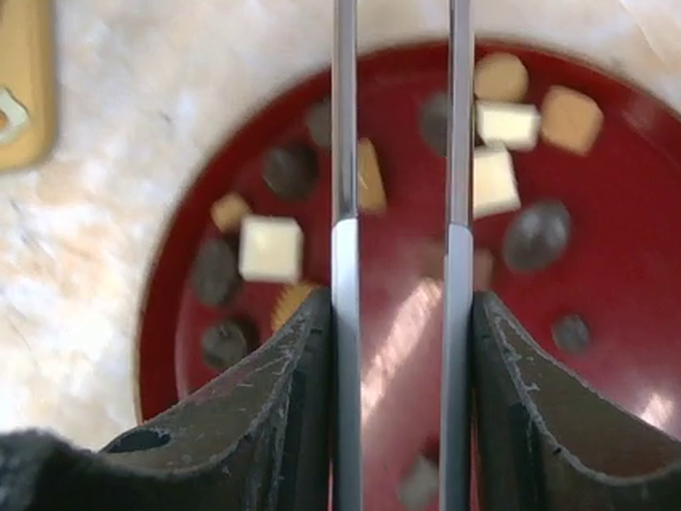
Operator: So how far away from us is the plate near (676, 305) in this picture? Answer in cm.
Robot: Around 31.0 centimeters
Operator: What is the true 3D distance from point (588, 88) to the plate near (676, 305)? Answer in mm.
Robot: Around 110 millimeters
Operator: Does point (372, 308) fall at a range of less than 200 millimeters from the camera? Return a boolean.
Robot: False
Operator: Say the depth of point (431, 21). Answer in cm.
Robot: Around 34.1 centimeters
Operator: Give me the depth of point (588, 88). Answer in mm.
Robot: Around 309 millimeters
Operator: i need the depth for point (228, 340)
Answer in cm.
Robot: Around 34.4 centimeters
